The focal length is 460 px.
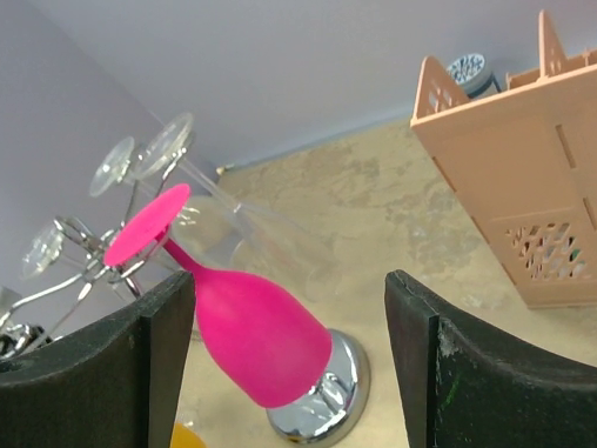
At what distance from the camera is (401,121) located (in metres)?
0.777

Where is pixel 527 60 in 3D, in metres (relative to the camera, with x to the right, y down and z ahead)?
(0.332, -0.237, 0.672)

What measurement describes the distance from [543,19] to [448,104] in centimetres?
9.0

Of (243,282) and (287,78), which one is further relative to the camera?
(287,78)

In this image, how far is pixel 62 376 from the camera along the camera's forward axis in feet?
0.221

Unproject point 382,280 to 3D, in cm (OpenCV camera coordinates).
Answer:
(11.0, 7.4, 60.6)

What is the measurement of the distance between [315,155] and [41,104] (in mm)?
506

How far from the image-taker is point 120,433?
8.6 centimetres

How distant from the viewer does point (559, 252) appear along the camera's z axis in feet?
1.250

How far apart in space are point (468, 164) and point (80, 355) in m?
0.297

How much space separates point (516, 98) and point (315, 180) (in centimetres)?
56.9

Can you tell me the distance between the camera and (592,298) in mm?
424

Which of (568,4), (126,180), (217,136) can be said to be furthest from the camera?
(217,136)

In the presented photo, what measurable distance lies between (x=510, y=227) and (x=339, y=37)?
1.560 ft

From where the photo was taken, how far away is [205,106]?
94.2cm

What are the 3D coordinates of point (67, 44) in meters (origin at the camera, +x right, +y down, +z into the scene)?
(-0.442, -0.344, 0.876)

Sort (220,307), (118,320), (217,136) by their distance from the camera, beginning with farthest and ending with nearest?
(217,136)
(220,307)
(118,320)

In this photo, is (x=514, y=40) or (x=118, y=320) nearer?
(x=118, y=320)

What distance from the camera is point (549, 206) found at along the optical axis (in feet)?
1.113

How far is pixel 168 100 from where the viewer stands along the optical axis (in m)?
0.959

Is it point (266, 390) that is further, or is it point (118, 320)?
point (266, 390)

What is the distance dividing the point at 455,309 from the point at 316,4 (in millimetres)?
677

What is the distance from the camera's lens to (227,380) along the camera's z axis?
673 mm
